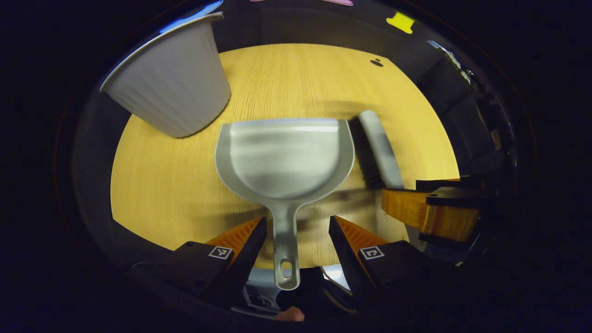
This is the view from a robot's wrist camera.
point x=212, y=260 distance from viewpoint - 6.1 cm.
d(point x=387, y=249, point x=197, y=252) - 12.7 cm.
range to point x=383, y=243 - 8.4 cm.
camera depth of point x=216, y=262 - 6.0 cm.
